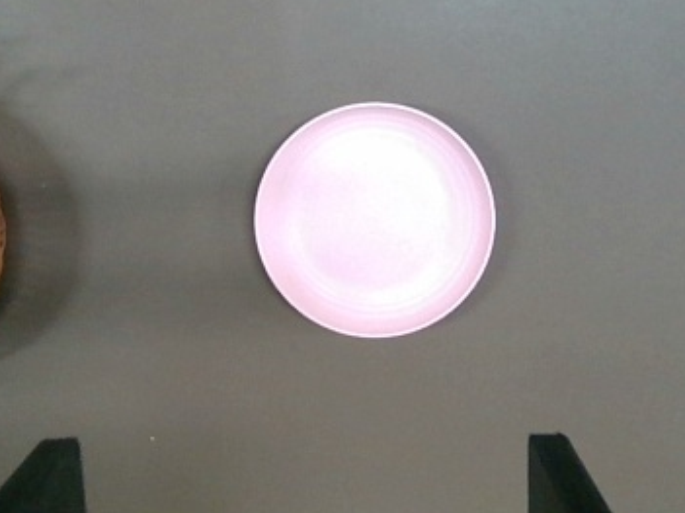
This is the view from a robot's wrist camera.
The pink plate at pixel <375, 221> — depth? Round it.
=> 25 in
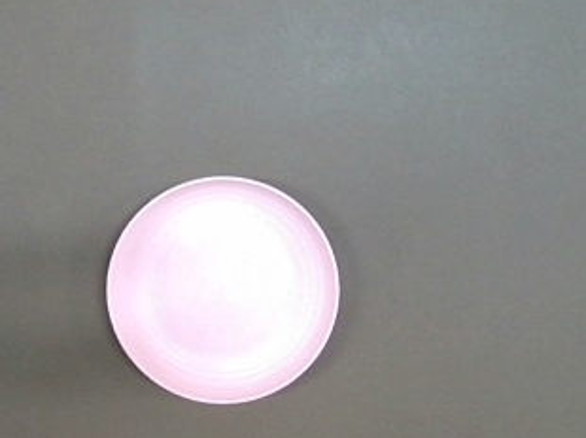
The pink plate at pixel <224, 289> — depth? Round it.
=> 25 in
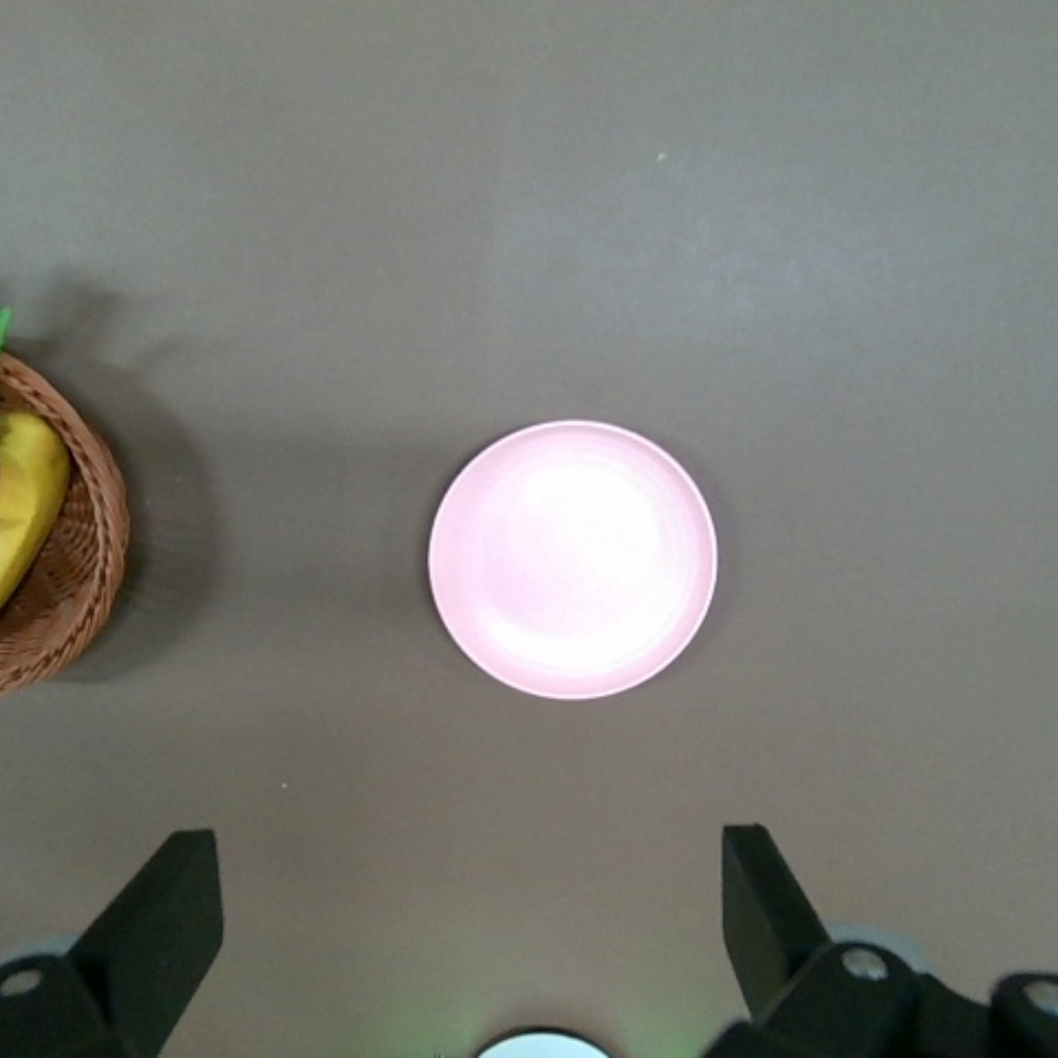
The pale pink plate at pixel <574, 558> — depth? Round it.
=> 23 in
